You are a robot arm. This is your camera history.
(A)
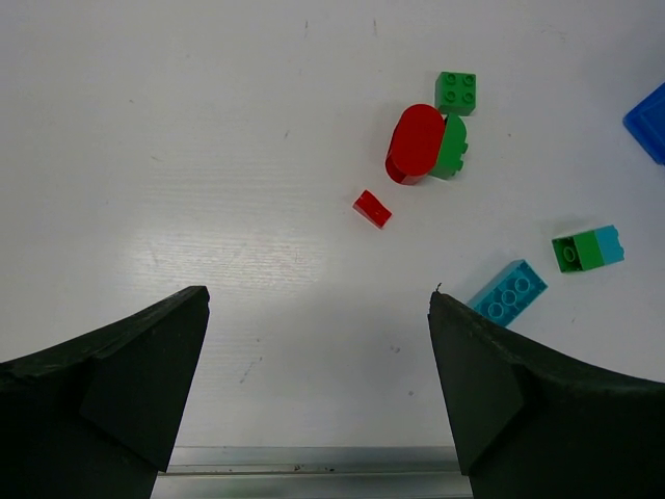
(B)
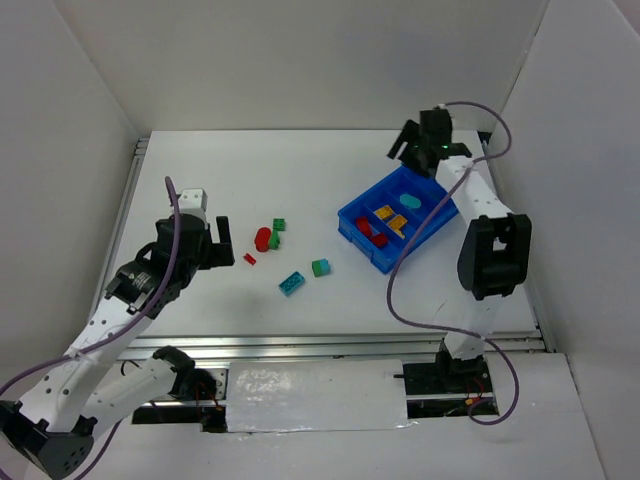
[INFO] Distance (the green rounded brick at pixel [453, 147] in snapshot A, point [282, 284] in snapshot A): 18.5 centimeters.
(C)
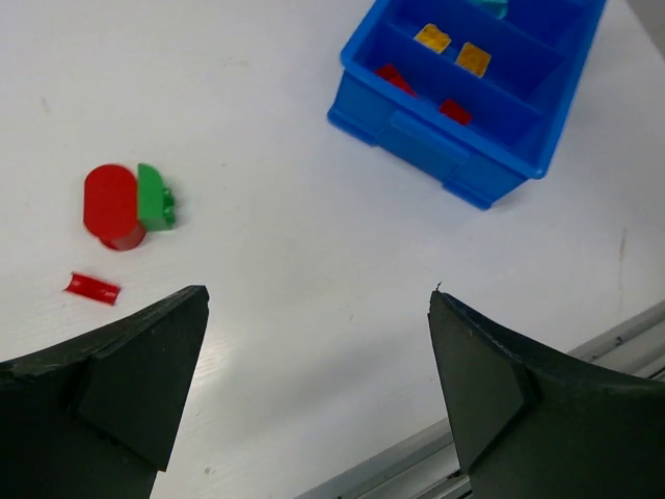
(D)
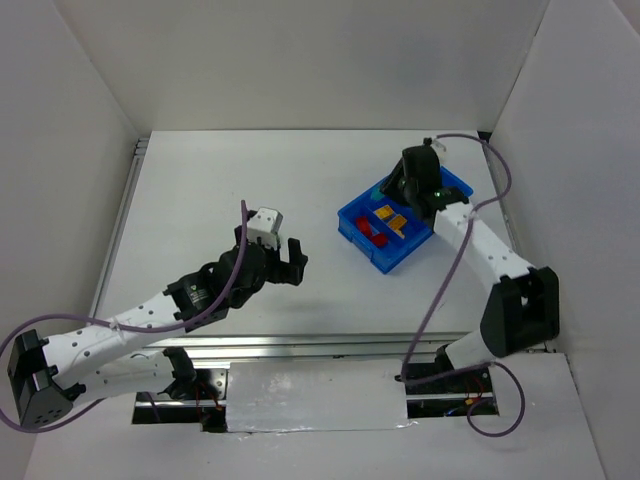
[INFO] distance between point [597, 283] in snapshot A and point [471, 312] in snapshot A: 32.2 centimeters.
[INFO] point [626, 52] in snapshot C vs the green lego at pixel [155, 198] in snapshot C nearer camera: The green lego at pixel [155, 198] in snapshot C.
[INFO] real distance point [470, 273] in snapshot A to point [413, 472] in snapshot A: 17.8 centimeters.
